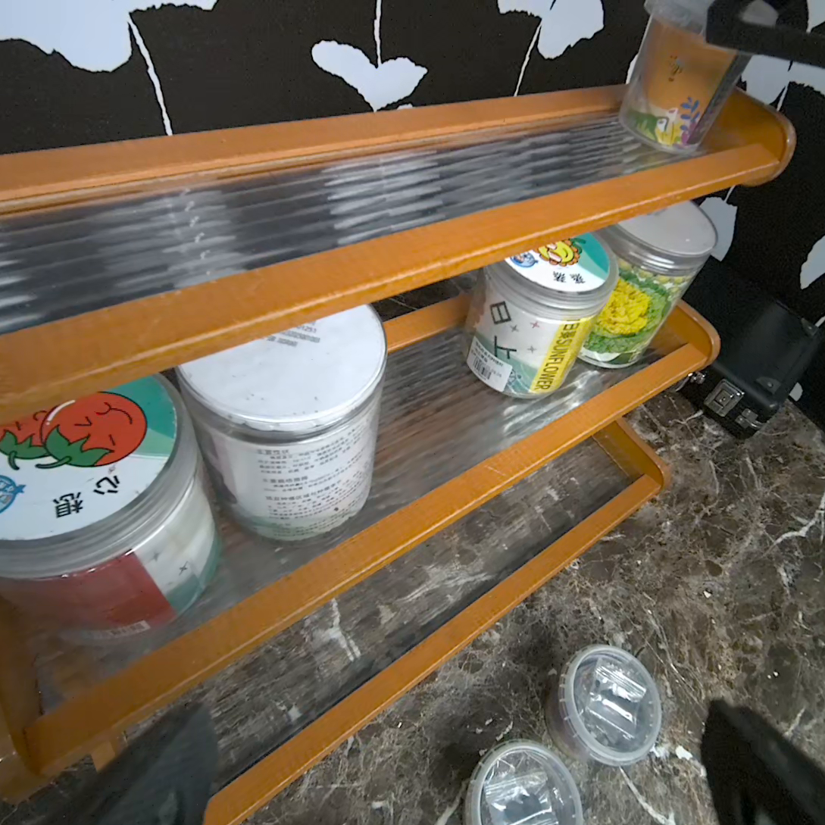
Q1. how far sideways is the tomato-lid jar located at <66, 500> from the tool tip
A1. 5.1 in to the left

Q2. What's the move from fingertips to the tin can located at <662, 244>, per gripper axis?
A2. 5.0 in to the right, then 1.9 in up, then 10.8 in forward

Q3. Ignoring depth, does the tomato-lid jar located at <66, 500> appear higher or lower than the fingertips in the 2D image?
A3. higher

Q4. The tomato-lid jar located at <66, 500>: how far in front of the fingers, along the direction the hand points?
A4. 3.1 in

